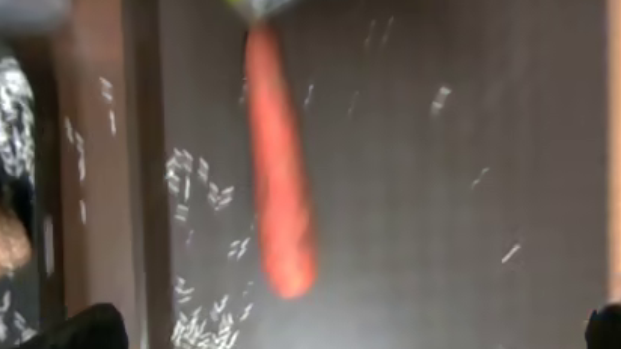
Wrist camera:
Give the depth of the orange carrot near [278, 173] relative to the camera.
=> 9.6 inches
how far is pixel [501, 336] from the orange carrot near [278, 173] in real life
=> 6.5 inches
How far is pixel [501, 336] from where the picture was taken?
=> 11.1 inches
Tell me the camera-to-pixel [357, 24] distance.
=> 10.3 inches
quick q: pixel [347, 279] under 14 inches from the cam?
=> Yes
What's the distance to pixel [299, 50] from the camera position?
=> 10.3 inches
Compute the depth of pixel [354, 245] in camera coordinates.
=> 10.7 inches
